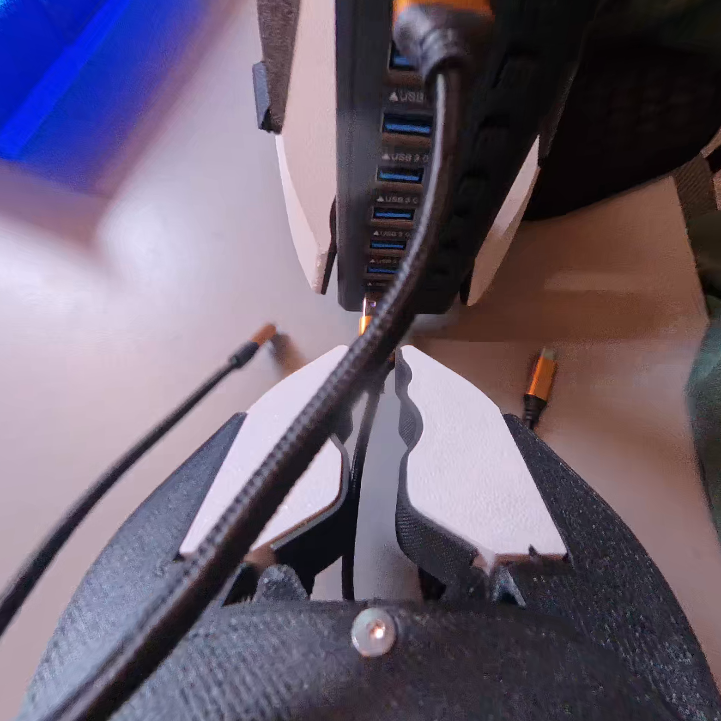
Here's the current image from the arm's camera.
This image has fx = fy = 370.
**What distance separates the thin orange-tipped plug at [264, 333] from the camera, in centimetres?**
It's 18.2 centimetres away.

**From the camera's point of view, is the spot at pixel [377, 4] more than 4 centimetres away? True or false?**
true

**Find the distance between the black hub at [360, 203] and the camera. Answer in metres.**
That's 0.110 metres.

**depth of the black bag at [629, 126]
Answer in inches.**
8.1 inches or so.

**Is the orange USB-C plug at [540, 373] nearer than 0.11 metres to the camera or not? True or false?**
false

